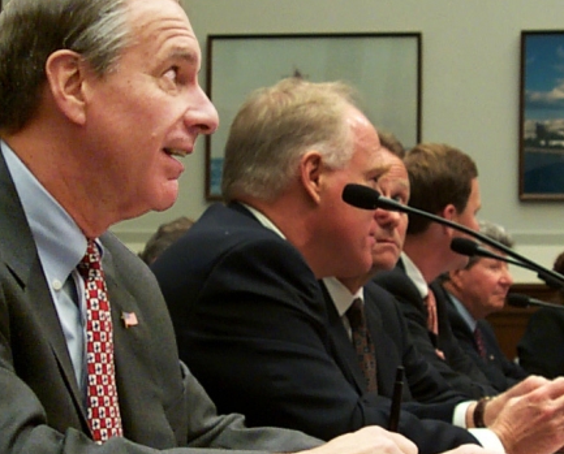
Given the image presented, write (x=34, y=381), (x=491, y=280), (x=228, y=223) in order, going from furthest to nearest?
(x=491, y=280) → (x=228, y=223) → (x=34, y=381)

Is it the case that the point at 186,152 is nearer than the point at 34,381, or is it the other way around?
the point at 34,381

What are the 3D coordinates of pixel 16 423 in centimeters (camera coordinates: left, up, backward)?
(30, -22, -246)

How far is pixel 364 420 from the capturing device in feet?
14.0

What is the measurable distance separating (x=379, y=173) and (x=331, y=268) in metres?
0.31

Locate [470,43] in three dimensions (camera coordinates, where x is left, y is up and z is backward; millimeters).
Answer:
(-1397, 1359, -16007)

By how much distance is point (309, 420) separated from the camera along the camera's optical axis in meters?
4.20

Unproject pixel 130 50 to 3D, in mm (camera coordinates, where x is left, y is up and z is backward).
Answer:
(220, 258, -3149)

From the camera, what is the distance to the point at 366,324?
5452 millimetres

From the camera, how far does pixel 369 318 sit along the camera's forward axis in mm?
5599

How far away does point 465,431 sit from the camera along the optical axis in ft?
14.5

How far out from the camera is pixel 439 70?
52.6 feet

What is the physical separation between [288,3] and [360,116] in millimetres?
11218

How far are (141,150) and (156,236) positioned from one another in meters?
4.92

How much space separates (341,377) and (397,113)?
1170 cm

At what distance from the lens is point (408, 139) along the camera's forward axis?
52.3 feet

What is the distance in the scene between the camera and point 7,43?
318 centimetres

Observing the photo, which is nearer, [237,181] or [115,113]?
[115,113]

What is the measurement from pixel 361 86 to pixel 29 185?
1297cm

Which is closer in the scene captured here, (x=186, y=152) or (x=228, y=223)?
(x=186, y=152)

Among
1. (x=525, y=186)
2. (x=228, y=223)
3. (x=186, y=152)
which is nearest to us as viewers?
(x=186, y=152)

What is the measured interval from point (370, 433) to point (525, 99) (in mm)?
13150

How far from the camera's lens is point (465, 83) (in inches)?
629
